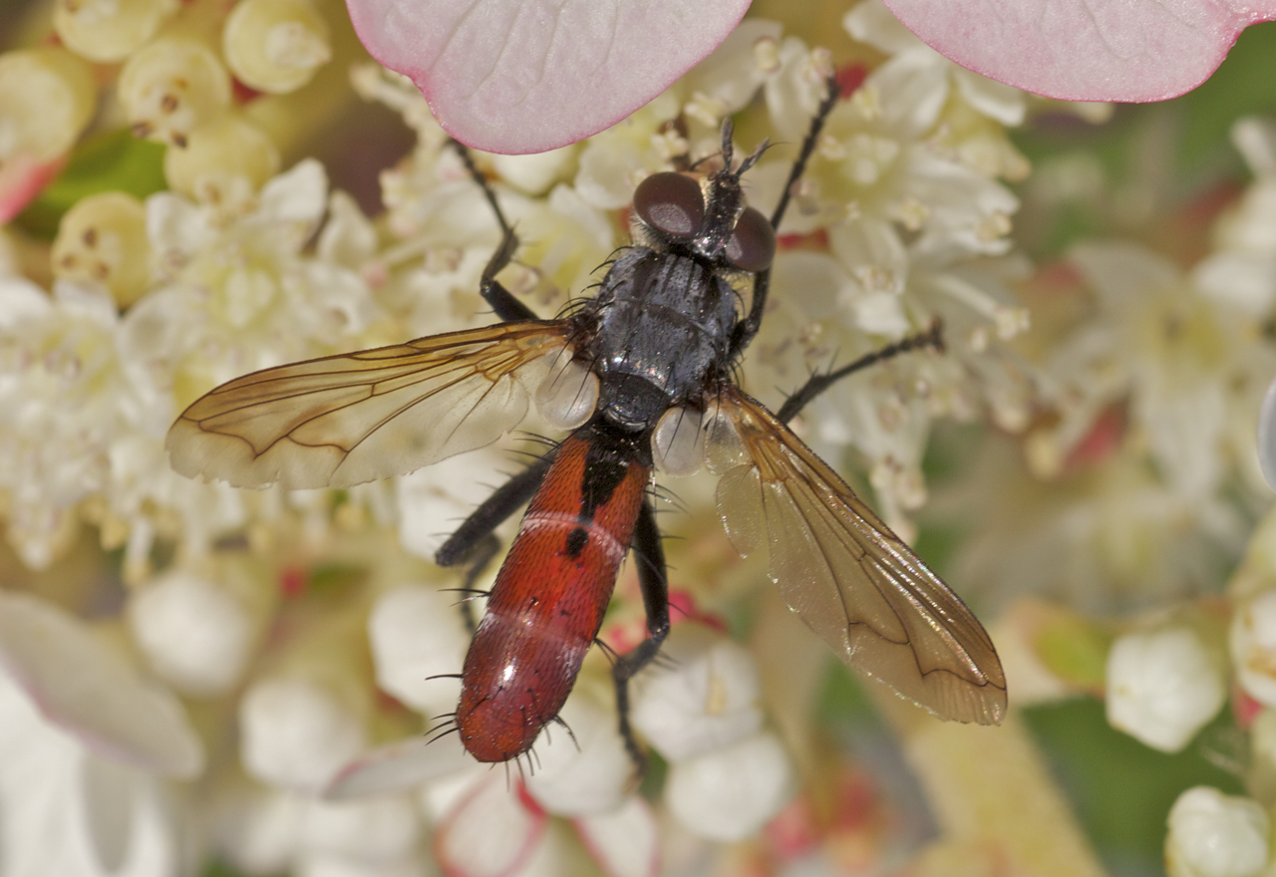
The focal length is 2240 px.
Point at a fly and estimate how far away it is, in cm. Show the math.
Pixel: (607, 465)
Opposite edges: (205, 396), (984, 631)
Apparent span = √((984 − 205)² + (631 − 396)²) = 814 px
True span ≈ 1.2 cm
Depth = focal length × true span / apparent span = 2240 × 1.2 / 814 = 3.3 cm
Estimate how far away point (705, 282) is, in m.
0.033
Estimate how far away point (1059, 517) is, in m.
0.041
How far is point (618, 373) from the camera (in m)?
0.032
